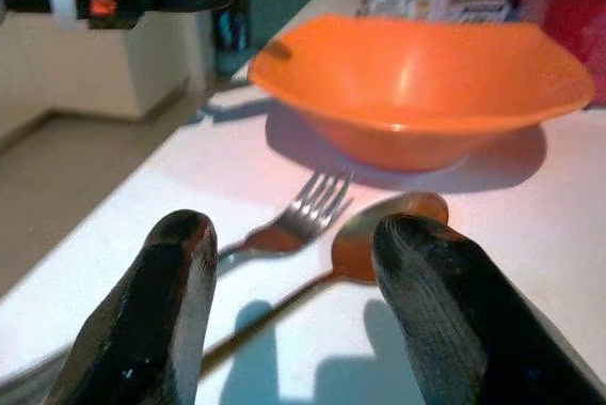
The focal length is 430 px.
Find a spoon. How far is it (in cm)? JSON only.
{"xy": [351, 250], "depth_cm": 19.0}
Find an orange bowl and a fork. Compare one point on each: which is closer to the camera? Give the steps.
Orange bowl: at (408, 95), depth ≈ 31.1 cm
Fork: at (4, 402), depth ≈ 15.2 cm
Compare the depths: 15.2 < 31.1
Answer: fork
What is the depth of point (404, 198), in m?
0.212
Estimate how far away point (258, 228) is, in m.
0.217
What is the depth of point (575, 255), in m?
0.190
